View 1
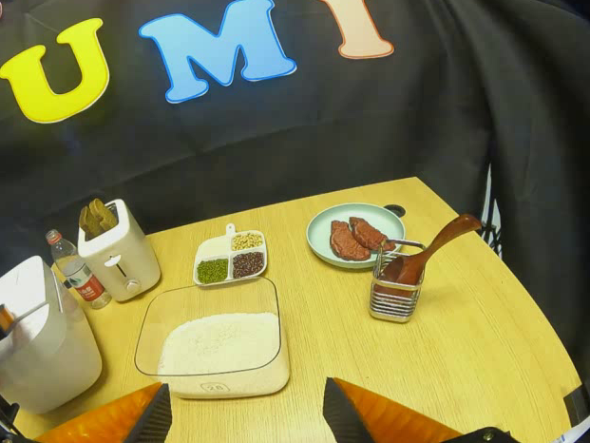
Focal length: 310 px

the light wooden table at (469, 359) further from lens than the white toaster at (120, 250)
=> no
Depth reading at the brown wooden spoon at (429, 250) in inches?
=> 15.0in
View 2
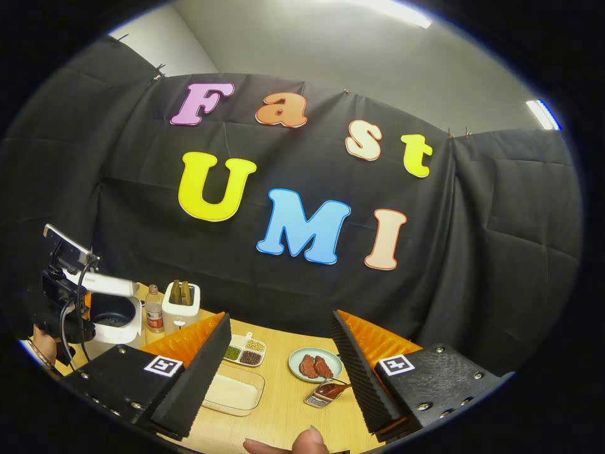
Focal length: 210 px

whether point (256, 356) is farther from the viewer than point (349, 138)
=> no
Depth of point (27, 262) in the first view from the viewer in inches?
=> 17.8in
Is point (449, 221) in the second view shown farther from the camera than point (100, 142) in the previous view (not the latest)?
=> yes
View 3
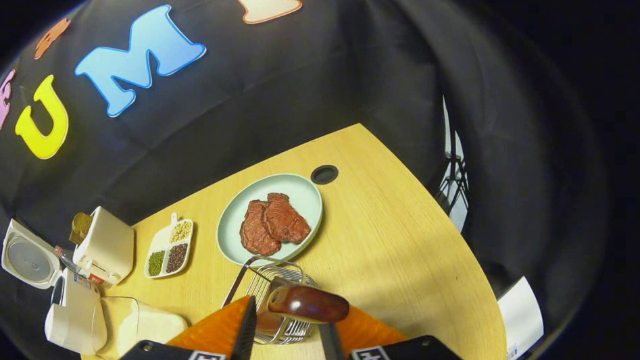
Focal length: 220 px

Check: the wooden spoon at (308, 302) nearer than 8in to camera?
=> yes
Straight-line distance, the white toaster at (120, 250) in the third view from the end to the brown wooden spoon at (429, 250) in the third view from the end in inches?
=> 20.3in
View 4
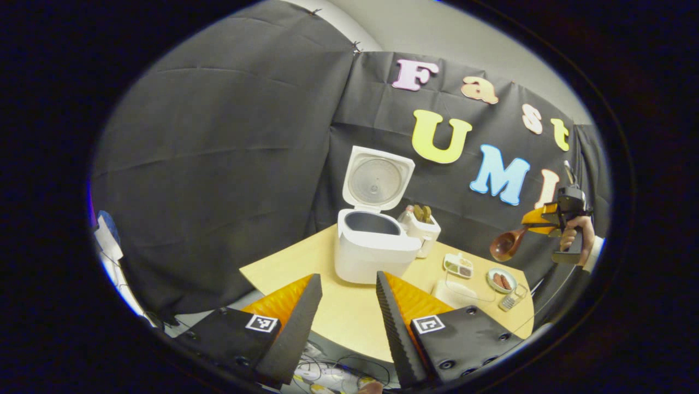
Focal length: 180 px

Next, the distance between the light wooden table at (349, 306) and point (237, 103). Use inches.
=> 36.8in
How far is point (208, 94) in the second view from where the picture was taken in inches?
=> 29.1in
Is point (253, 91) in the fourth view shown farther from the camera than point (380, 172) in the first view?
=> no
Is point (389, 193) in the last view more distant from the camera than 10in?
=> yes
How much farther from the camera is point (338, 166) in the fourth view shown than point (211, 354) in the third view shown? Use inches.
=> 44.6in
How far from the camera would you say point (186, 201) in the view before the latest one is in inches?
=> 19.9in
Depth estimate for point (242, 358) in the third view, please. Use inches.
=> 2.4in
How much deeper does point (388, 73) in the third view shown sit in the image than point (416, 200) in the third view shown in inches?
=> 8.1in
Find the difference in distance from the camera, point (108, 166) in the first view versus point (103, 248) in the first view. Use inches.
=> 8.4in
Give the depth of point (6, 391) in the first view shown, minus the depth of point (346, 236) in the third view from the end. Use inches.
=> -24.3in
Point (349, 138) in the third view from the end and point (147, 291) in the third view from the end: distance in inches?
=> 48.3in
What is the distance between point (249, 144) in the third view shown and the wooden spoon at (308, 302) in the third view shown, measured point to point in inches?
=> 22.6in
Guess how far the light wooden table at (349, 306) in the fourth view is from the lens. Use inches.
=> 16.2in
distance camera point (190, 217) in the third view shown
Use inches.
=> 17.7in
